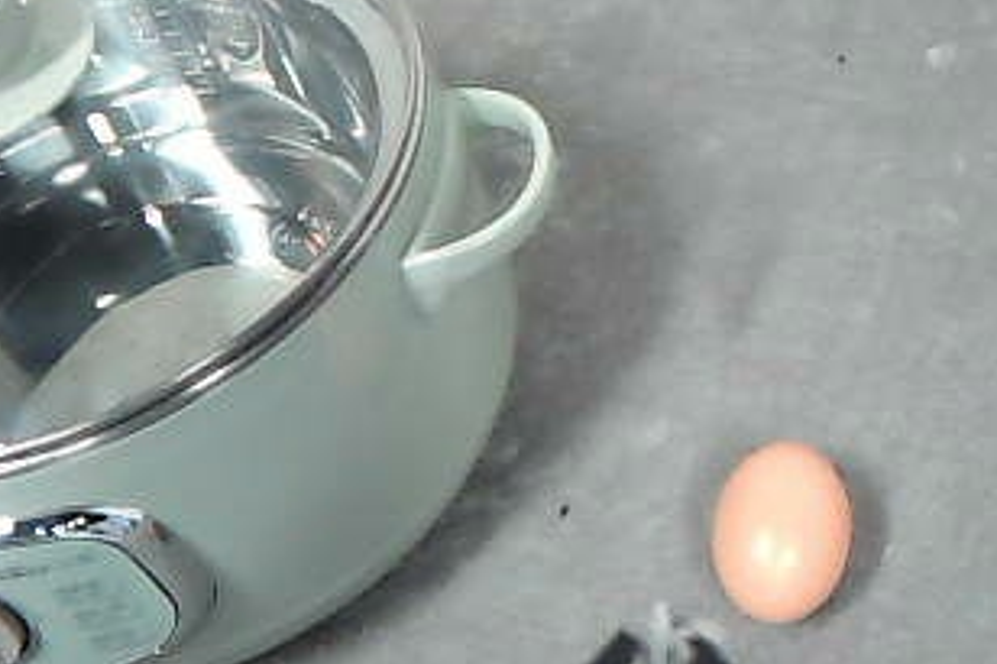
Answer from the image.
Q: What does the egg at pixel (781, 523) measure across?
A: 4.1 cm
Q: Depth estimate for the egg at pixel (781, 523), please.
A: 43.7 cm
